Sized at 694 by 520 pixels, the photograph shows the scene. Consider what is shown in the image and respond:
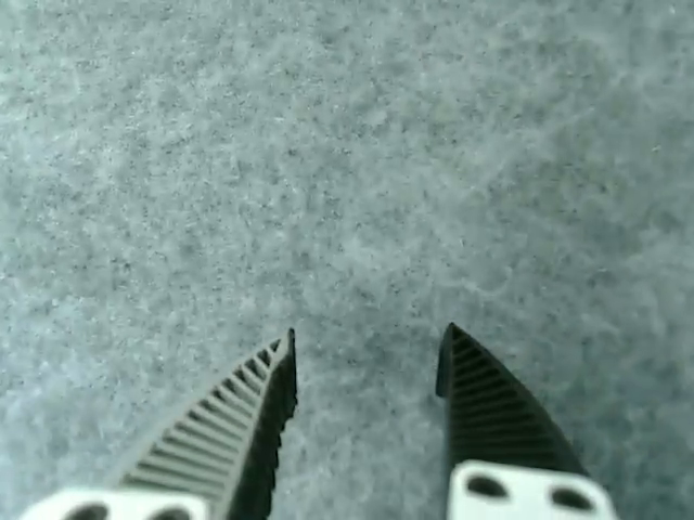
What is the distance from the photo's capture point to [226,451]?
0.281 feet

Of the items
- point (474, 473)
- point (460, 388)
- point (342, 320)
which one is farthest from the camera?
point (342, 320)

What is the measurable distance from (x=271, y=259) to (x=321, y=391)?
45 mm

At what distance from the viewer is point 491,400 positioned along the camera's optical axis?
97 mm

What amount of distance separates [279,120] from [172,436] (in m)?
0.106

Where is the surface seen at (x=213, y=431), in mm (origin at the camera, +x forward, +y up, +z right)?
(90, -32, -23)

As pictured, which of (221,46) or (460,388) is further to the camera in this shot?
(221,46)

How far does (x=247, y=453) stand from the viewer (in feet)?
0.282

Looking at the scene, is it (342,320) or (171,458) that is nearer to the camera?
(171,458)

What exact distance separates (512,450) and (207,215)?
4.63 inches

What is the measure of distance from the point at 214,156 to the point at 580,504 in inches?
5.44

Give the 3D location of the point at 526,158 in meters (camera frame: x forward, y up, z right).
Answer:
(0.152, 0.030, 0.058)

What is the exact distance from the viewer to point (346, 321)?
0.511ft

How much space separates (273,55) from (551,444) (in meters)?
0.138

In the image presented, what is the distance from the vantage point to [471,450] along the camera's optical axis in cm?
8.5

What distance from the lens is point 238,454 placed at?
8.5 cm

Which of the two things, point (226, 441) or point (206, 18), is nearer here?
point (226, 441)

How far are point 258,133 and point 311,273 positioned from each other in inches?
1.95

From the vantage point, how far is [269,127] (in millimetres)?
162

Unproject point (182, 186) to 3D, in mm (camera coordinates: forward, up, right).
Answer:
(165, 23, -52)

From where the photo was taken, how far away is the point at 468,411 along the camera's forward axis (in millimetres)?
94

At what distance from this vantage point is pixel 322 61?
0.527 ft

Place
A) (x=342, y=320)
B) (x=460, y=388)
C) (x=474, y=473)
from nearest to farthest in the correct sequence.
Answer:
(x=474, y=473)
(x=460, y=388)
(x=342, y=320)
